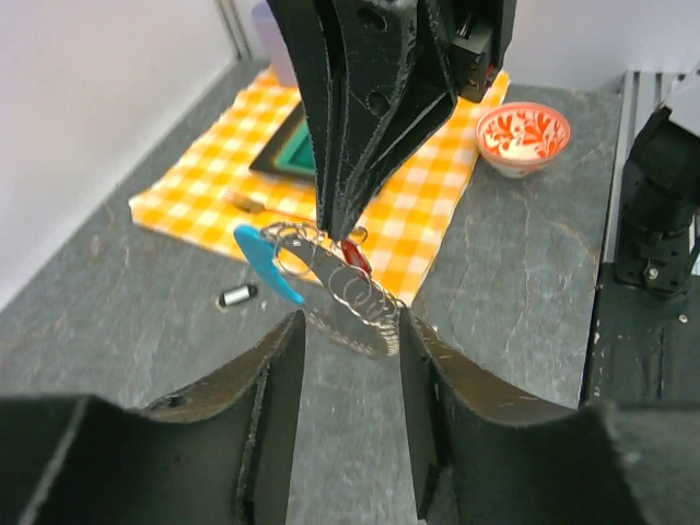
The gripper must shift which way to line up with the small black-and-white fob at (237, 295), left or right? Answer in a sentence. To grasp the small black-and-white fob at (237, 295), the jaws have to slide left.
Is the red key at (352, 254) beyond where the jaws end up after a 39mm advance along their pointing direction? yes
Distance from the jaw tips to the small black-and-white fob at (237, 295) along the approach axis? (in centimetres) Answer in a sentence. The forward offset of the small black-and-white fob at (237, 295) from the gripper's fingertips along the gripper's axis is 22.3cm.
